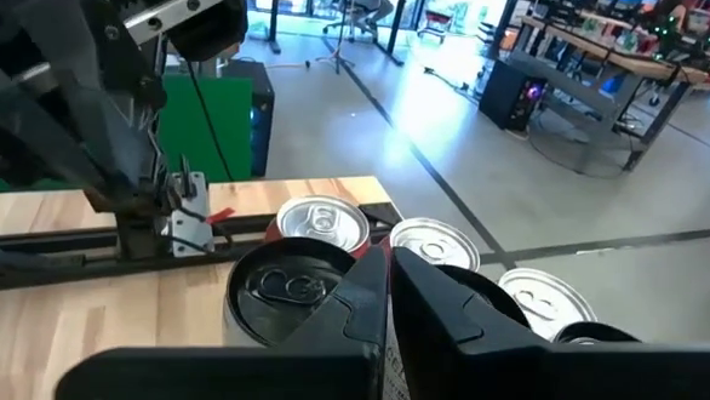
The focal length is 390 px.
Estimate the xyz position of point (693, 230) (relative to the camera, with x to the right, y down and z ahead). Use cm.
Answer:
(218.0, 20.0, 248.3)

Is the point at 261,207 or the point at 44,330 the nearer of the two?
the point at 44,330

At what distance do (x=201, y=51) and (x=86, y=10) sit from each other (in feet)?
0.22

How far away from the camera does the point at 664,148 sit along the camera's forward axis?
11.805ft

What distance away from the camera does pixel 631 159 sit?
3.04 metres

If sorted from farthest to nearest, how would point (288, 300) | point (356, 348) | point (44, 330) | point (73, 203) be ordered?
point (73, 203)
point (44, 330)
point (288, 300)
point (356, 348)

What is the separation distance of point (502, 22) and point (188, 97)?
3563mm

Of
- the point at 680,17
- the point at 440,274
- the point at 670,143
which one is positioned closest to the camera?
the point at 440,274

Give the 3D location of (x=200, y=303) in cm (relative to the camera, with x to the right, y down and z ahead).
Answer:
(-18.8, 12.7, 48.2)

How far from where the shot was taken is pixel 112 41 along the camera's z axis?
157mm

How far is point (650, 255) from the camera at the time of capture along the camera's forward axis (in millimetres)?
2197

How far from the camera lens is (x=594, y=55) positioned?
270.6 cm

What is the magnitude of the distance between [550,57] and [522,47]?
253 millimetres

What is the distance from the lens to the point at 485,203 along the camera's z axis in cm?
233.6

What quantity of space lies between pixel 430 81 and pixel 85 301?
3896 millimetres

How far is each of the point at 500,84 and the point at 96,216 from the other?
10.794ft

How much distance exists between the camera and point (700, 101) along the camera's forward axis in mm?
5082

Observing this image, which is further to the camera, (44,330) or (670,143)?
(670,143)

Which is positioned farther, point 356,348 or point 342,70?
point 342,70

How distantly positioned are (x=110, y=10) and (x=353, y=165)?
2283mm

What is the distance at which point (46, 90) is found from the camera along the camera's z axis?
0.16 m

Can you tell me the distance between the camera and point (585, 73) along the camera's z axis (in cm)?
324.5

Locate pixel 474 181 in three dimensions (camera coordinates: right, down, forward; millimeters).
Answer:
(768, -121, 2528)
